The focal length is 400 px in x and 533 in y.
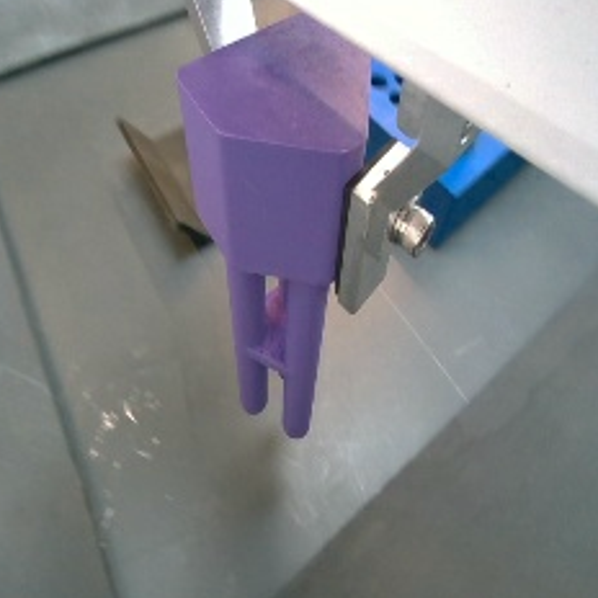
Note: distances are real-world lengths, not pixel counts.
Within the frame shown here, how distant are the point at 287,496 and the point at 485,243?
0.828 feet

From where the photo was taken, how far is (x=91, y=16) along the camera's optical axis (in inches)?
18.51

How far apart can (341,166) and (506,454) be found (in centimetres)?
19.4

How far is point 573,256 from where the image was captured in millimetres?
378

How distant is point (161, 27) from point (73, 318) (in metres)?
0.337

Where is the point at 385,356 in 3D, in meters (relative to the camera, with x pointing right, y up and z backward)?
(0.067, -0.034, -0.315)

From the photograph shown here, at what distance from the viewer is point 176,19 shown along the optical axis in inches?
20.36

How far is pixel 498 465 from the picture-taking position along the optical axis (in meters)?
0.234

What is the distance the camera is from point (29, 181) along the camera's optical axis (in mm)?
371

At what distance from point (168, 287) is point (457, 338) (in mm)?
237

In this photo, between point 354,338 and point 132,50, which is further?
point 132,50

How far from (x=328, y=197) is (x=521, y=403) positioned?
0.718 feet

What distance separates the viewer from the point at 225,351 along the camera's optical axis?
1.003 feet

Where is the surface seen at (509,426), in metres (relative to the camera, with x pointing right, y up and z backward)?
(0.131, -0.060, -0.255)

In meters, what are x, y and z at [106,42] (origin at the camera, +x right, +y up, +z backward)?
(-0.237, 0.238, -0.484)

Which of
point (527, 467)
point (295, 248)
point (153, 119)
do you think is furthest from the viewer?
point (153, 119)

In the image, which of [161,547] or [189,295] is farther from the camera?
[189,295]

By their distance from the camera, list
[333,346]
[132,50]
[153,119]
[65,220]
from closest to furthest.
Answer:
[333,346] → [65,220] → [153,119] → [132,50]

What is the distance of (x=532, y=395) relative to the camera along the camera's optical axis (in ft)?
0.879

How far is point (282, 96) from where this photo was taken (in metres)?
0.114

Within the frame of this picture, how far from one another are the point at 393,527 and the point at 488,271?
20.8 cm

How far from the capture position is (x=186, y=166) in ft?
1.261
